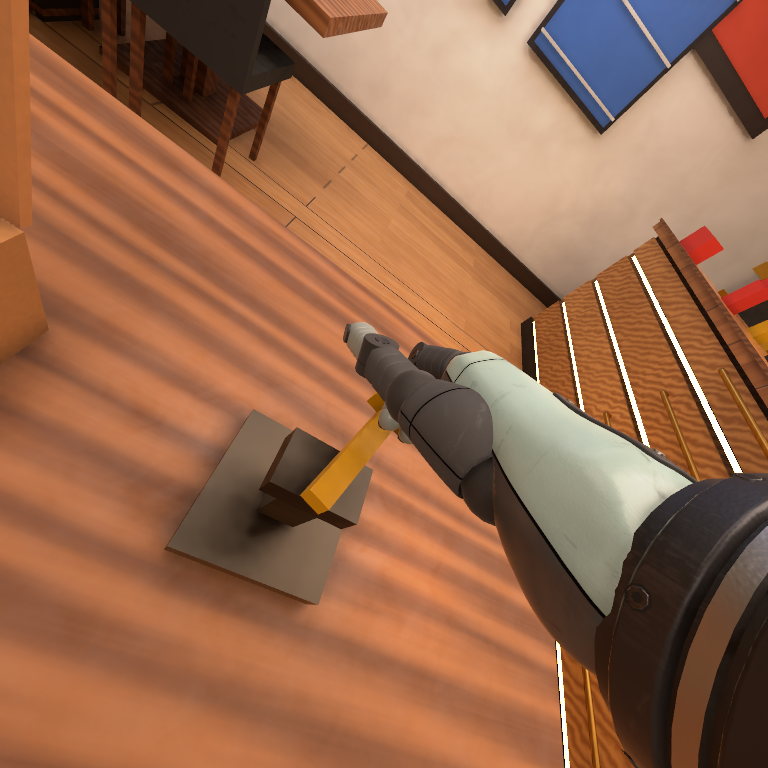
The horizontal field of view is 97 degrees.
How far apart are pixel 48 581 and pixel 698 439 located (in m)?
1.801

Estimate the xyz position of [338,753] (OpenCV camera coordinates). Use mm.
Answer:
(-36, 295, 270)

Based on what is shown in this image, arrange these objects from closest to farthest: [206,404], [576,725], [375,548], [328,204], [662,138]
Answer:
[206,404], [375,548], [576,725], [328,204], [662,138]

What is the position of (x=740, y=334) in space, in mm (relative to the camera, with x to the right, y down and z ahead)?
(1421, -197, 1349)

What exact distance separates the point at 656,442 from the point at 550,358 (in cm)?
93.1

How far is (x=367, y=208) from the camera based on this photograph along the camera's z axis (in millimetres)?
2232

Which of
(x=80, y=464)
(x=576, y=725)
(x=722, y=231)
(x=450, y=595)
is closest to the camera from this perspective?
(x=80, y=464)

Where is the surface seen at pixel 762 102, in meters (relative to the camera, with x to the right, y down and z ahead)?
(2.273, -1.690, 2.033)

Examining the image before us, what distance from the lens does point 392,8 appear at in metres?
2.143

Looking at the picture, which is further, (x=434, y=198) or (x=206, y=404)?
(x=434, y=198)

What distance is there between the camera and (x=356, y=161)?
96.13 inches

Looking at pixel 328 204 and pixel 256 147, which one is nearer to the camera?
pixel 256 147

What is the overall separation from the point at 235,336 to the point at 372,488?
0.235 m

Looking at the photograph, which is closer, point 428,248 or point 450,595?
point 450,595

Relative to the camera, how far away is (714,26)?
187.0cm

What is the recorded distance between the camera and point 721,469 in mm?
1200

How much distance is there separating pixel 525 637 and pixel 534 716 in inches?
2.83

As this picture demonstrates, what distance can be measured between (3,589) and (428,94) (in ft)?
10.323

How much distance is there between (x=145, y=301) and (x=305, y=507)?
0.274 metres

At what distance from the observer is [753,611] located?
0.044m

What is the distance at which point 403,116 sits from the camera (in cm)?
253.3

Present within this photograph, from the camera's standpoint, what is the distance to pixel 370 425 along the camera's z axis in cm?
23.8

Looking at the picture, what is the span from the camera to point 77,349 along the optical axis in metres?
0.293
